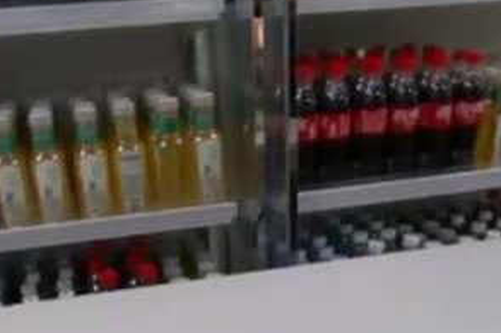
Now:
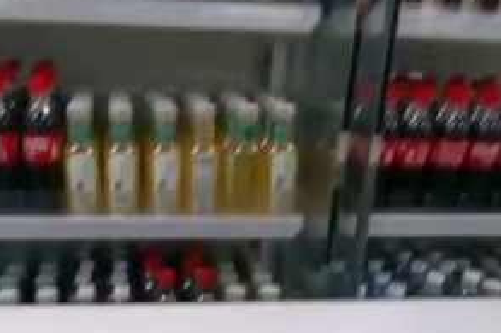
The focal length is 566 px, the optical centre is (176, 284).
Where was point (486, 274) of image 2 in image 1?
[427, 236]
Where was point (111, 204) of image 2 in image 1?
[44, 211]
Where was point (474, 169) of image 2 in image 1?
[398, 135]
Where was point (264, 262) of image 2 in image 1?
[211, 252]
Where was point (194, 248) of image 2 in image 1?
[135, 246]
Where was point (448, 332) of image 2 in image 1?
[344, 290]
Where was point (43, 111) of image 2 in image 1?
out of view
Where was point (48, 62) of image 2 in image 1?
out of view
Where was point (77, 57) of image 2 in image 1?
out of view
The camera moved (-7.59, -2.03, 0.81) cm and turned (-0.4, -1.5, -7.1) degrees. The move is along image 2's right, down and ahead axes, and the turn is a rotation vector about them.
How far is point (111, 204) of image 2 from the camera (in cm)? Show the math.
Match in image 1: (44, 211)
Lens distortion: small
With the camera's turn undone = (44, 211) rotated by (0.4, 1.5, 7.1) degrees = (70, 193)
Shift in x = 70 - 111 = -41 px
Pixels from centre = 70 - 176 = -106 px
Depth = (focal length * move right - pixels from centre * move ahead) / shift = (566 * (-7.59) - (-106) * 0.81) / (-41) = (-4295.94 - (-85.86)) / (-41) = -4210.08 / (-41) = 102.7 cm
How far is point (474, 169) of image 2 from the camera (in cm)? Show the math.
Match in image 1: (398, 135)
Lens distortion: small
With the camera's turn undone = (398, 135) rotated by (0.4, 1.5, 7.1) degrees = (433, 159)
Shift in x = 433 - 474 = -41 px
Pixels from centre = 433 - 176 = 257 px
Depth = (focal length * move right - pixels from centre * move ahead) / shift = (566 * (-7.59) - 257 * 0.81) / (-41) = (-4295.94 - 208.17) / (-41) = -4504.11 / (-41) = 109.9 cm
